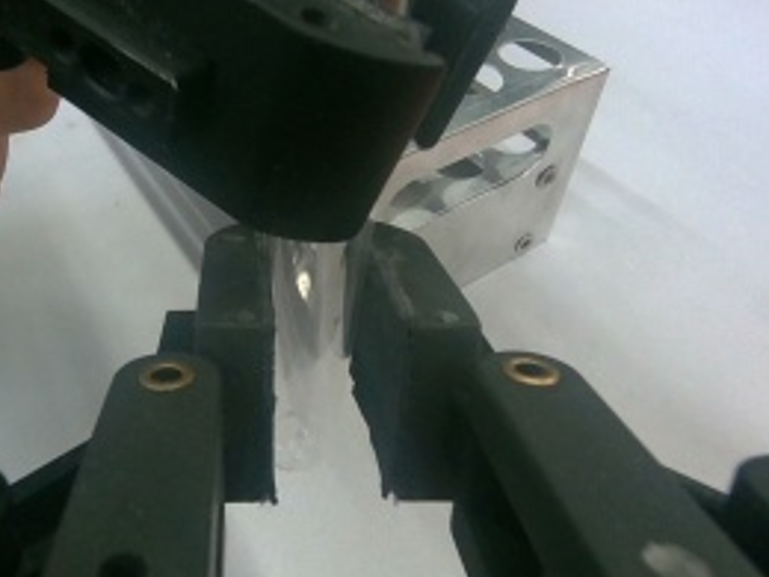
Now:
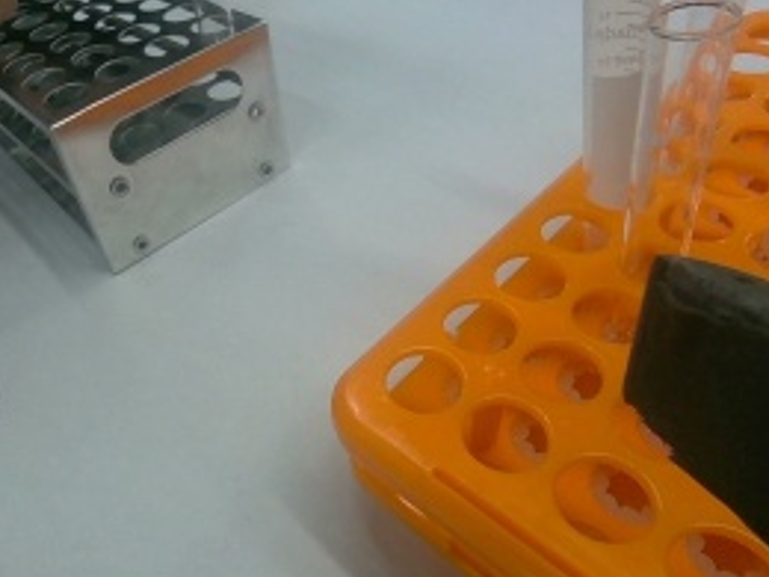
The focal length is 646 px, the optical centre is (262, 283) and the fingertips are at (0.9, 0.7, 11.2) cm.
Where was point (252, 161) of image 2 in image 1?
[515, 233]
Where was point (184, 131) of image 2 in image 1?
[470, 197]
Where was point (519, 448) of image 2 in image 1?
out of view
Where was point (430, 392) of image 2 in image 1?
out of view
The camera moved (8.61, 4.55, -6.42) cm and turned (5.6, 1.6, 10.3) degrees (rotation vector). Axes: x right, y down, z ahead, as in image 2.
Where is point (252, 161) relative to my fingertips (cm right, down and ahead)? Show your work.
Same point in image 1: (515, 233)
Lens distortion: small
Without the rotation = (515, 233) rotated by (-5.6, -1.6, -10.3) degrees = (486, 254)
Shift in x = 486 − 252 = 234 px
Pixels from centre = 486 − 262 = 224 px
Depth = (focal length × move right − pixels from centre × move ahead) / shift = (646 × 8.61 − 224 × (-6.42)) / 234 = (5562.06 − (-1438.08)) / 234 = 7000.14 / 234 = 29.9 cm
Right of the camera = (x − centre x) × depth / focal length = (252 − 262) × 29.9 / 646 = -0.5 cm
Down from the camera = (y − centre y) × depth / focal length = (161 − 283) × 29.9 / 646 = -5.6 cm
From the fingertips = (right, down, depth) − fingertips = (-0.5, -5.6, 29.9) − (0.9, 0.7, 11.2) = (-1.4, -6.3, 18.7) cm
Is that point where the fingertips would close? no
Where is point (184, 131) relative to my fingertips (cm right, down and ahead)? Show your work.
Same point in image 1: (470, 197)
Lens distortion: small
Without the rotation = (470, 197) rotated by (-5.6, -1.6, -10.3) degrees = (436, 227)
Shift in x = 436 − 184 = 252 px
Pixels from centre = 436 − 262 = 174 px
Depth = (focal length × move right − pixels from centre × move ahead) / shift = (646 × 8.61 − 174 × (-6.42)) / 252 = (5562.06 − (-1117.08)) / 252 = 6679.14 / 252 = 26.5 cm
Right of the camera = (x − centre x) × depth / focal length = (184 − 262) × 26.5 / 646 = -3.2 cm
Down from the camera = (y − centre y) × depth / focal length = (131 − 283) × 26.5 / 646 = -6.2 cm
From the fingertips = (right, down, depth) − fingertips = (-3.2, -6.2, 26.5) − (0.9, 0.7, 11.2) = (-4.1, -6.9, 15.3) cm
Is that point where the fingertips would close? no
